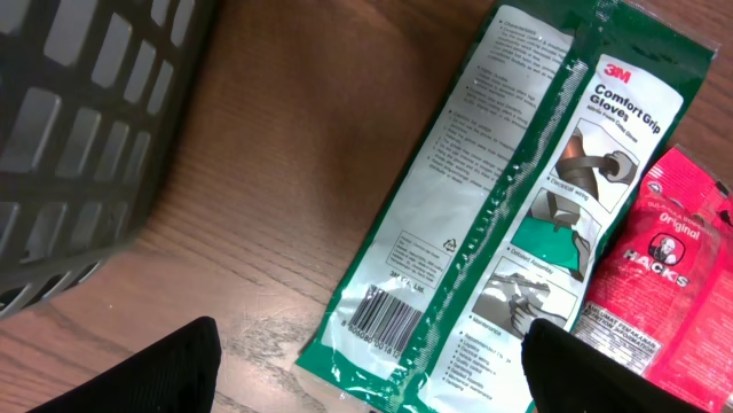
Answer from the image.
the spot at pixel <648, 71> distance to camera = 22.4 cm.
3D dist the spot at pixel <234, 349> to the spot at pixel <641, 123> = 28.6 cm.
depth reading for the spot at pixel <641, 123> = 22.3 cm.
